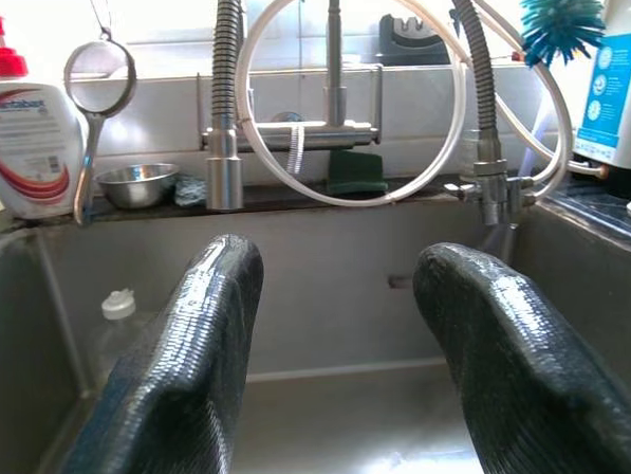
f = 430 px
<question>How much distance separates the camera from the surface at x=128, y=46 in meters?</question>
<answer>0.514</answer>
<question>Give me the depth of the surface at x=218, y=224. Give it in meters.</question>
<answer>0.456</answer>
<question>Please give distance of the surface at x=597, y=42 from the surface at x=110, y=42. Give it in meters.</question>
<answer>0.446</answer>
